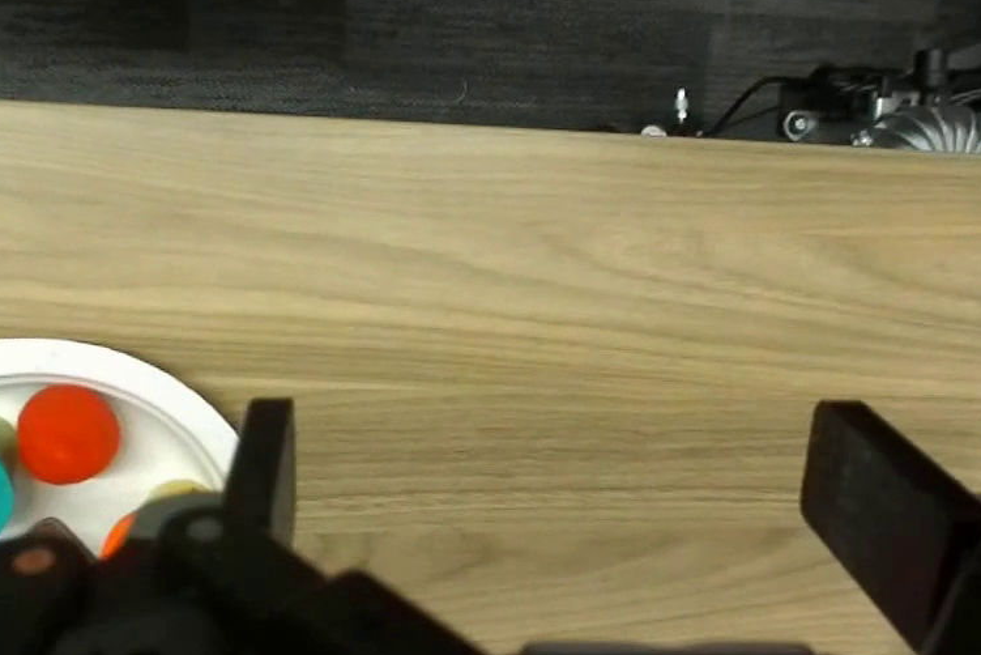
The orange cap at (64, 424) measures 4 cm across.
